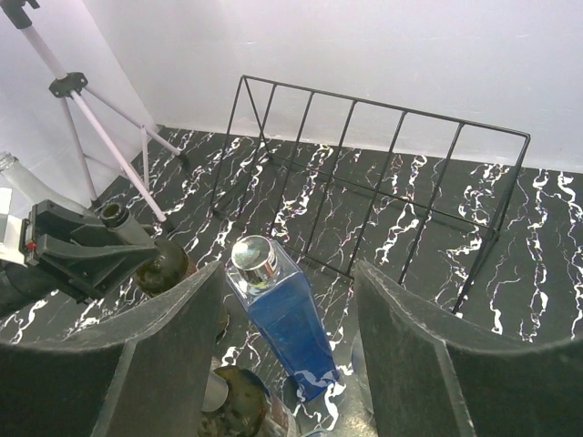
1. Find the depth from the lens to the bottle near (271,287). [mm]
about 298 mm
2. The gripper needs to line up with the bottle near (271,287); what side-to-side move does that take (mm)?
left: 15 mm
